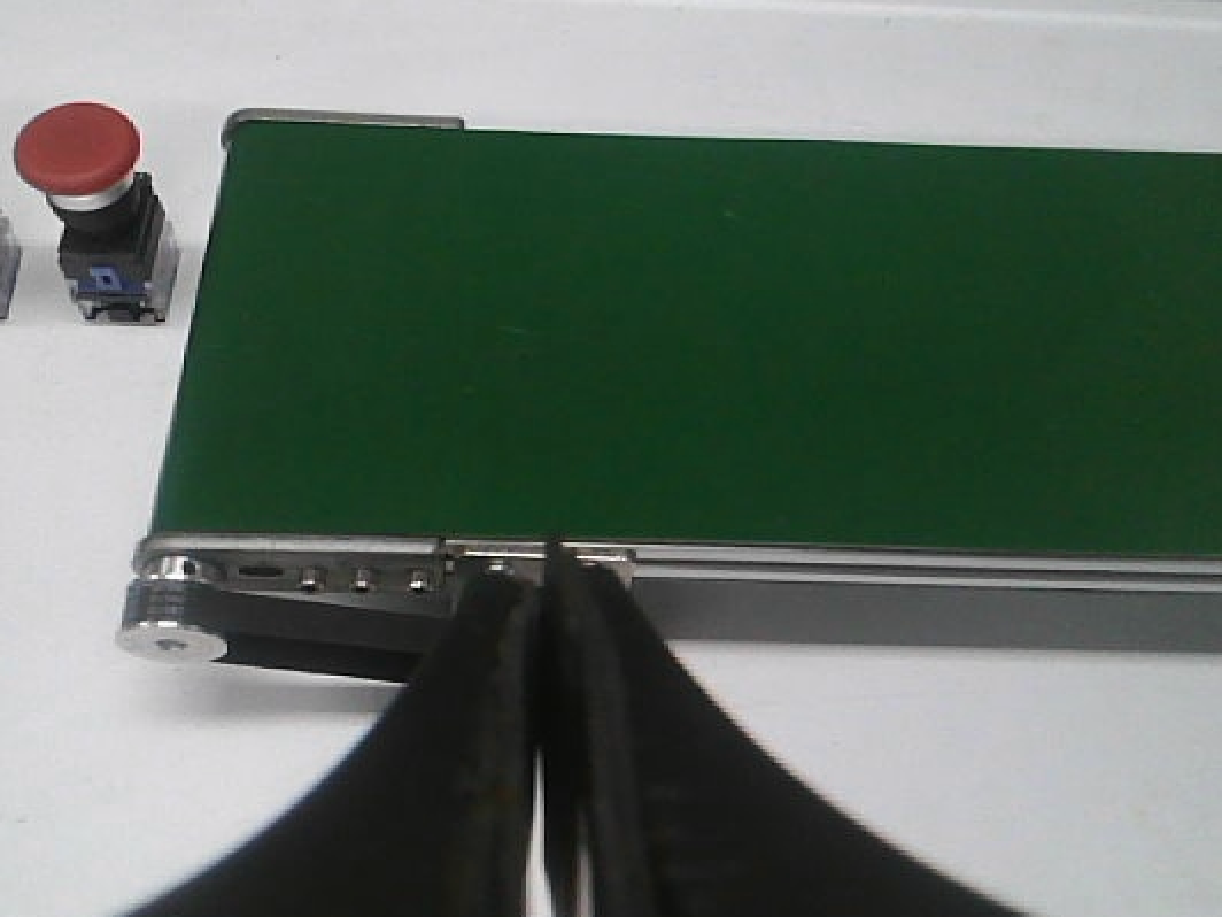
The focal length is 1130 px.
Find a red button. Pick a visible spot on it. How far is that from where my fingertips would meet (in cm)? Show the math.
Where the fingertips would meet: pixel (530, 712), depth: about 11.6 cm
Red button: pixel (81, 148), depth: about 36.1 cm
Forward = object depth - fingertip depth = 36.1 - 11.6 = 24.5 cm
Right of the fingertips: about -14.3 cm
Down from the fingertips: about -11.0 cm
Distance = sqrt(forward^2 + right^2 + down^2) = sqrt(24.5^2 + (-14.3)^2 + (-11.0)^2) = 30.4 cm
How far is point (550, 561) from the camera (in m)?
0.296
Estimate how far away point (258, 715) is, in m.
0.345
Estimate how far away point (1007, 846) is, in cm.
33.5
